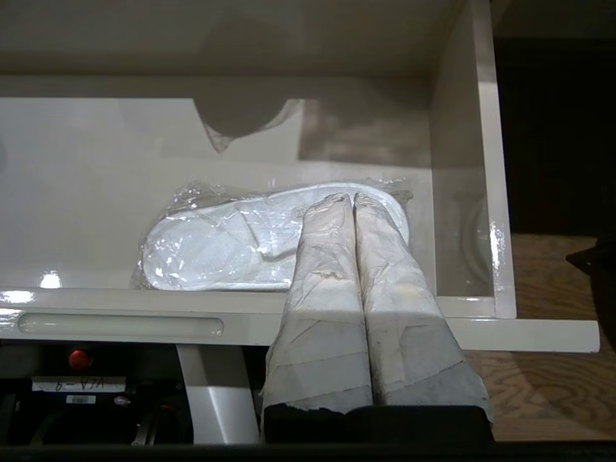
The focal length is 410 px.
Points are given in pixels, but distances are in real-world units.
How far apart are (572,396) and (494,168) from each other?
2.060ft

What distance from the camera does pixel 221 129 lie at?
45.9 cm

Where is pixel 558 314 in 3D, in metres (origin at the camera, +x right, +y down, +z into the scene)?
(0.455, 0.152, 0.728)

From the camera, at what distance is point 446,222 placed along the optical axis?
0.374 meters

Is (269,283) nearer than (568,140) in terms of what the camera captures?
Yes

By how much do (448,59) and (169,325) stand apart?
326 millimetres

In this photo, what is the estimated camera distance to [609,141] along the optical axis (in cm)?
81.1

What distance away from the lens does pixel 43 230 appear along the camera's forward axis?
0.441 m

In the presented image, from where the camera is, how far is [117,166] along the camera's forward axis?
0.453 metres

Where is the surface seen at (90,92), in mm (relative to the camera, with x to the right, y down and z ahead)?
(-245, -157, 473)

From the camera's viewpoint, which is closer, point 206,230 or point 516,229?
point 206,230

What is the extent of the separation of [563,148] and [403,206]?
0.589 m

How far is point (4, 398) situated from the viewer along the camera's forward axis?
0.536m

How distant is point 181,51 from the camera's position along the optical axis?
0.427 metres

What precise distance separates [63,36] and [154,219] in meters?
0.197

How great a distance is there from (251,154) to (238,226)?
0.312ft

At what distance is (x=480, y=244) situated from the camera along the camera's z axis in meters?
0.289

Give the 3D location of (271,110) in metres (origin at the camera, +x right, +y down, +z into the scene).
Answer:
(-0.038, -0.134, 0.460)

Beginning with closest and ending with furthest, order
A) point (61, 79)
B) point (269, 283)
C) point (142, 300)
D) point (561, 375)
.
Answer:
point (142, 300) < point (269, 283) < point (61, 79) < point (561, 375)

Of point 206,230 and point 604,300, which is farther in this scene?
point 604,300

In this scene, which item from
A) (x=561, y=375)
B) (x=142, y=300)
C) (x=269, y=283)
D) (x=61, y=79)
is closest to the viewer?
(x=142, y=300)

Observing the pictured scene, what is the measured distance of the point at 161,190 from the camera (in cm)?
44.5

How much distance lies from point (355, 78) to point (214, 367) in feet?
1.276
